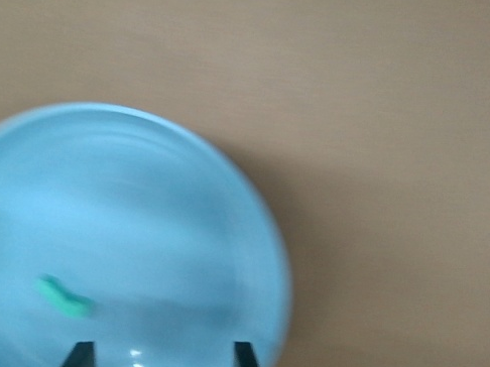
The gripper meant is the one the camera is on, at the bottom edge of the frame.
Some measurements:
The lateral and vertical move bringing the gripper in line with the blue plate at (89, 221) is 4 centimetres left and 5 centimetres up.
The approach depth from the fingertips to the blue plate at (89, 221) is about 6 centimetres.
